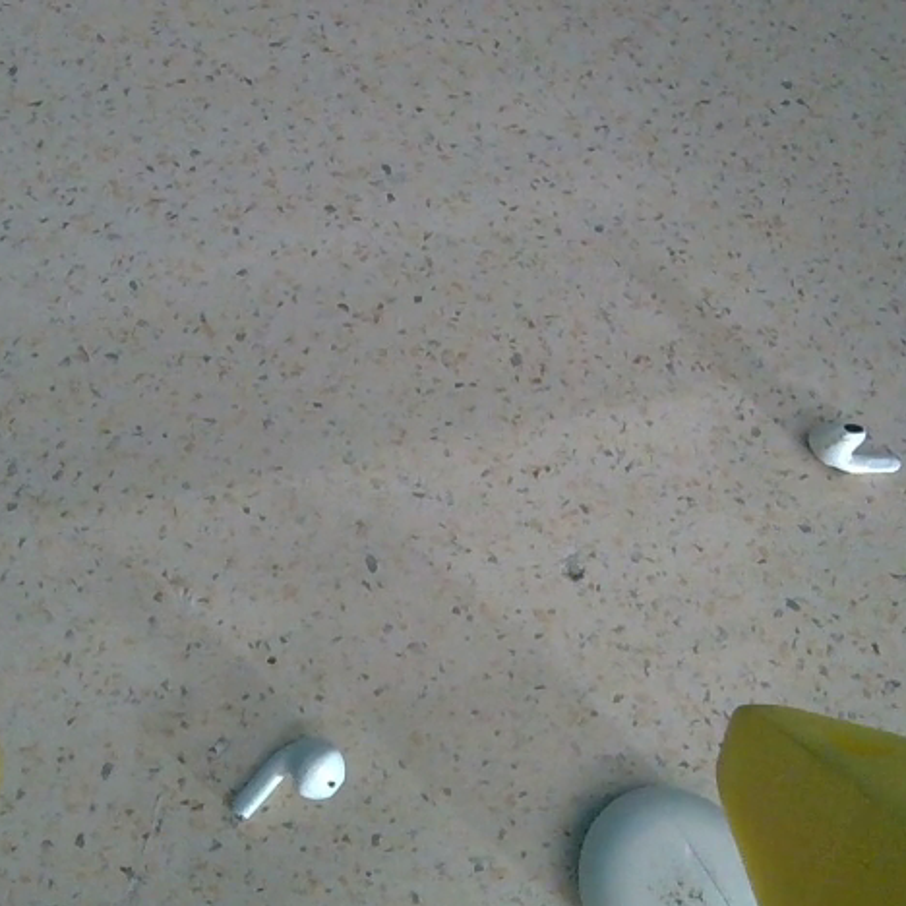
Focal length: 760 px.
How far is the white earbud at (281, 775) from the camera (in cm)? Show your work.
True span ~ 2.9 cm
Endpoints: (242, 785), (344, 760)
Span in pixels = sqrt((344 - 242)**2 + (785 - 760)**2) = 105 px
Depth = focal length * true span / span in pixels = 760 * 2.9 / 105 = 21.0 cm
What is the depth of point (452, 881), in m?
0.210
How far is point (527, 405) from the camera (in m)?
0.251
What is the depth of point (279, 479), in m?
0.237
